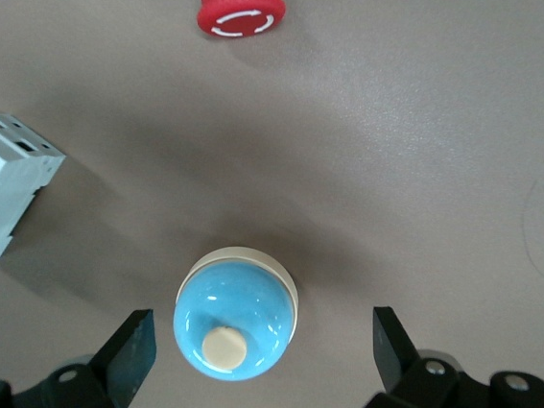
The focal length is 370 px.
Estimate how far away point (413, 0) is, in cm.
17.3
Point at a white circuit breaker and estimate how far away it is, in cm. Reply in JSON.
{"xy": [18, 162], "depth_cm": 15.9}
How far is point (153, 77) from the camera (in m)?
0.18
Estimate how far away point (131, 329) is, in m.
0.13
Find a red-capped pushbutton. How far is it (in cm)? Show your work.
Pixel: (242, 4)
Edges: (201, 5), (284, 5)
Size in the image = 284 - 201 = 83 px
True size ~ 3.4 cm
Distance from the camera = focal length * true size / size in the image = 370 * 3.4 / 83 = 15.2 cm
